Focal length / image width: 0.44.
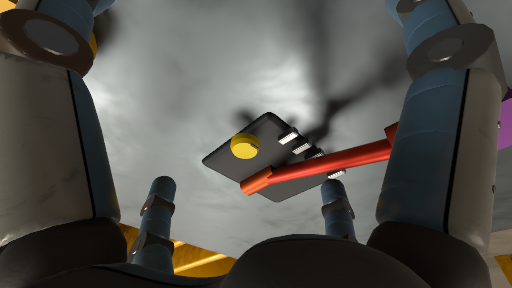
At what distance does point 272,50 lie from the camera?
165 mm

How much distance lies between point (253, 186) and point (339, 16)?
7.22 inches

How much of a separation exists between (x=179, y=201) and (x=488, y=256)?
4310 mm

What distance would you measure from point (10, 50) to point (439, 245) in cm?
11.0

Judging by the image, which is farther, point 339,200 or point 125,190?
point 125,190

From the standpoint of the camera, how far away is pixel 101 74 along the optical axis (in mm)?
184

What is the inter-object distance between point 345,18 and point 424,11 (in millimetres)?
67

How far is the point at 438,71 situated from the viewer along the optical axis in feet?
0.223

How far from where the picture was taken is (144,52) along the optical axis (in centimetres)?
16.9

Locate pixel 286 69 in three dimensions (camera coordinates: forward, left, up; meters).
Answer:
(0.175, -0.023, 0.055)

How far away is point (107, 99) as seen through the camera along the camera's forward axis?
7.98 inches

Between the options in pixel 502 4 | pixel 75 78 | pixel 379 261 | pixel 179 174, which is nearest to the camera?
pixel 379 261

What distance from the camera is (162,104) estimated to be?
0.205 metres

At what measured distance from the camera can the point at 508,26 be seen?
14.7cm

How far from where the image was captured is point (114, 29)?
15.8 centimetres

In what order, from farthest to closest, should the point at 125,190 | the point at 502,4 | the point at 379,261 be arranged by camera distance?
the point at 125,190
the point at 502,4
the point at 379,261

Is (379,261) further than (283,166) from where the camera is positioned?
No

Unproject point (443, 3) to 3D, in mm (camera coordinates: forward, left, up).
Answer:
(85, -67, 50)

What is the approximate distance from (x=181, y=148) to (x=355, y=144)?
178 mm

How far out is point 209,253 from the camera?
3.829 ft

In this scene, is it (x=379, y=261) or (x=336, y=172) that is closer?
(x=379, y=261)

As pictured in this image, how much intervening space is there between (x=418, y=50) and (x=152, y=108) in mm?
195

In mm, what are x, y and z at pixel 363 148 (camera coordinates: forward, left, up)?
(182, -83, -3)
